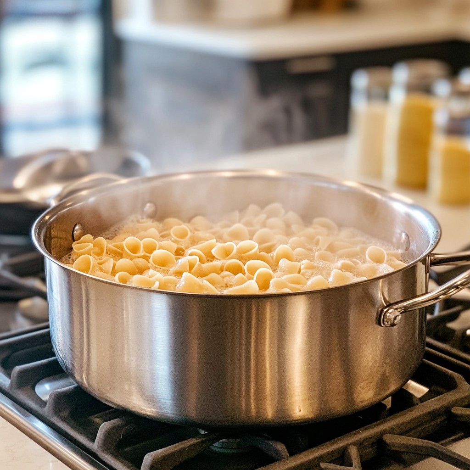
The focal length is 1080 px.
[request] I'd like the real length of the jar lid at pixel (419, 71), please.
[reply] 0.070 meters
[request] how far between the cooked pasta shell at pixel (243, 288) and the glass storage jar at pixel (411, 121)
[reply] 0.607 meters
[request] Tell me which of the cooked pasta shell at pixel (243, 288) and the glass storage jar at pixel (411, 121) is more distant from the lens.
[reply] The glass storage jar
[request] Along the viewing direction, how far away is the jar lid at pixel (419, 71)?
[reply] 1.294 meters
